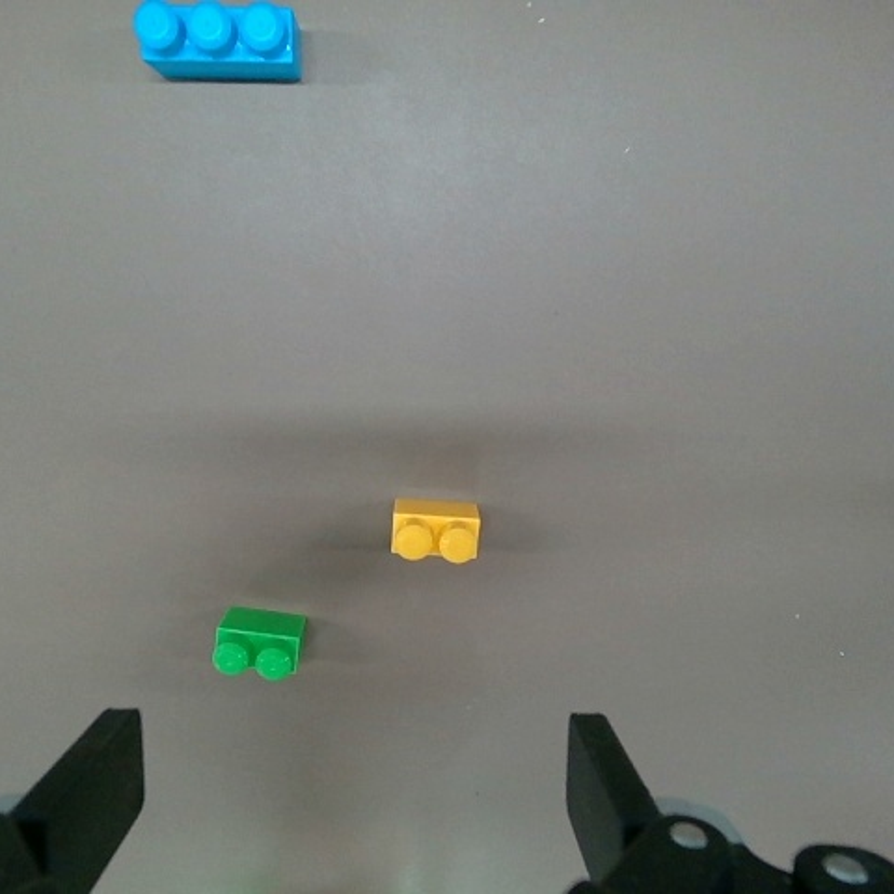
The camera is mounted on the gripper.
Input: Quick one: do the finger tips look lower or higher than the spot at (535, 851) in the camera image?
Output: The finger tips are higher in the camera image.
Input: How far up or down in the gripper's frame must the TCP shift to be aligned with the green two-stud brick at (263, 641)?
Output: Move the gripper 11.0 centimeters down.
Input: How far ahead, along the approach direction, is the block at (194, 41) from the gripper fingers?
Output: That'd be 30.1 centimeters.
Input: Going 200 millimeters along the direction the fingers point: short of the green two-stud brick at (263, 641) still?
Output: yes
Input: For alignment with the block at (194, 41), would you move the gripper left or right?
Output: left
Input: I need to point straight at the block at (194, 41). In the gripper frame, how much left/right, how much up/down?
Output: You'd move 11.9 centimeters left and 29.0 centimeters up.
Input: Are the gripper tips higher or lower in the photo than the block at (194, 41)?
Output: In the photo, the gripper tips appear lower than the block at (194, 41).
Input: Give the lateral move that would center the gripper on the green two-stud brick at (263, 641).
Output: About 9.6 centimeters left.
